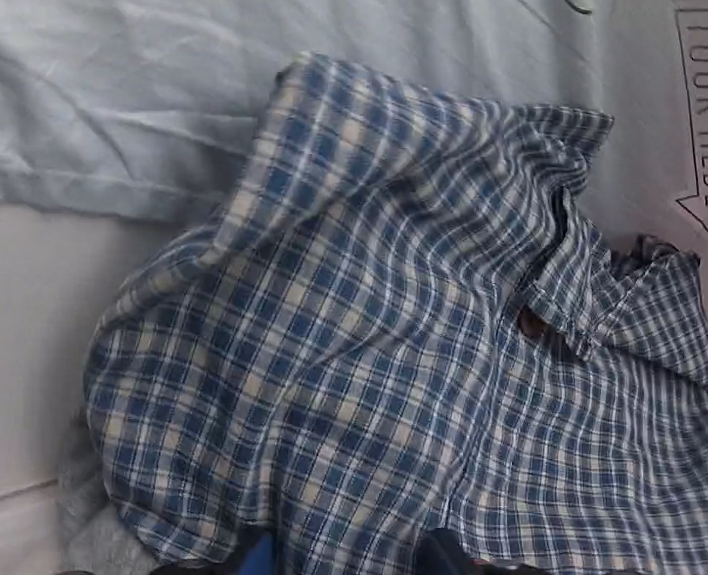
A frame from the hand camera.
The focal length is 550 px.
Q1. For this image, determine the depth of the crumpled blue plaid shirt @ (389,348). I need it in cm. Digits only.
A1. 14.8

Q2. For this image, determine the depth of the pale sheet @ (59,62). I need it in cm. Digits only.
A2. 10.5

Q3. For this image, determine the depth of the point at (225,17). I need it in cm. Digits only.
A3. 12.2

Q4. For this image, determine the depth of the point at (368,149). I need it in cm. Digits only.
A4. 13.1

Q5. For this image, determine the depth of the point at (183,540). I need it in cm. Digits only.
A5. 13.2

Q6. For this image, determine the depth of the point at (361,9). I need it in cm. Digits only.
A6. 14.0

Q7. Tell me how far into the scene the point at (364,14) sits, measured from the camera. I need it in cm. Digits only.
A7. 14.1

